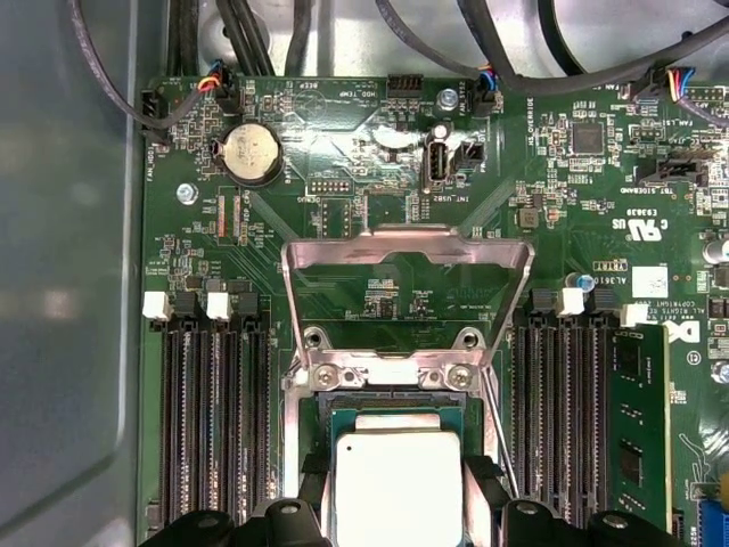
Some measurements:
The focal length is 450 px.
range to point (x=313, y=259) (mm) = 159
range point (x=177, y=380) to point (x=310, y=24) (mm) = 147
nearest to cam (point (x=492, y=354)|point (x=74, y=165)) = point (x=74, y=165)
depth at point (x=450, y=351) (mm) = 158
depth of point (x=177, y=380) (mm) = 158
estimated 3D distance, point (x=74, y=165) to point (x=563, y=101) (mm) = 164
